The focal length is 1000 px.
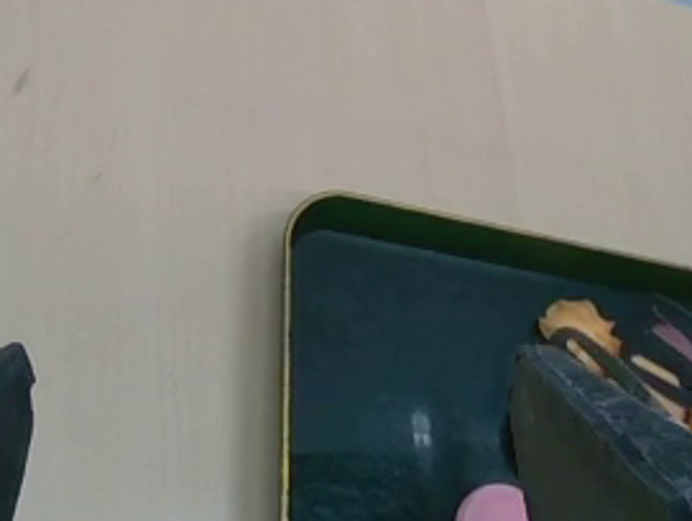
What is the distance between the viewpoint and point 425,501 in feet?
1.384

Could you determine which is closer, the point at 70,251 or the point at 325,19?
the point at 70,251

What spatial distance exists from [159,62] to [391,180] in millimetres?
124

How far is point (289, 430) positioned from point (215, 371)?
3.9 cm

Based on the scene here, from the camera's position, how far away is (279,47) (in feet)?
1.630

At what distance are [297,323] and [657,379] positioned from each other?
0.603 feet

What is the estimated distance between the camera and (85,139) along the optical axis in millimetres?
429

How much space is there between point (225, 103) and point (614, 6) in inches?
11.30

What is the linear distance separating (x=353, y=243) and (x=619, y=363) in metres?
0.139

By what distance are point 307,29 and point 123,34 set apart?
9.8 centimetres

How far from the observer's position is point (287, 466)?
383 mm

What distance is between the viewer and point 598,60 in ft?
1.960

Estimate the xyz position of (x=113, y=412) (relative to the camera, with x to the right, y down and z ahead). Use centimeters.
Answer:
(-9.0, 5.9, 38.3)

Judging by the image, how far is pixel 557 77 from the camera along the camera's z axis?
1.886 ft

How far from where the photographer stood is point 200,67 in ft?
1.543

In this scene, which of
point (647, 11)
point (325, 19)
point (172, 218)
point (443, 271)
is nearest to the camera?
point (172, 218)

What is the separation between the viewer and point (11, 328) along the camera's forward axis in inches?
15.00

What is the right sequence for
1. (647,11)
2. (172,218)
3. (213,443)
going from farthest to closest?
(647,11)
(172,218)
(213,443)

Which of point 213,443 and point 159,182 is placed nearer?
point 213,443

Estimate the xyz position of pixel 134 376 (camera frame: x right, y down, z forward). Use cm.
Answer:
(-8.4, 4.6, 39.3)

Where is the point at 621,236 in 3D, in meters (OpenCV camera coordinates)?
(0.147, -0.013, 0.542)

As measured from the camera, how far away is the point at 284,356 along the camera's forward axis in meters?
0.404

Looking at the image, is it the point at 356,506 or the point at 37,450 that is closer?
the point at 37,450
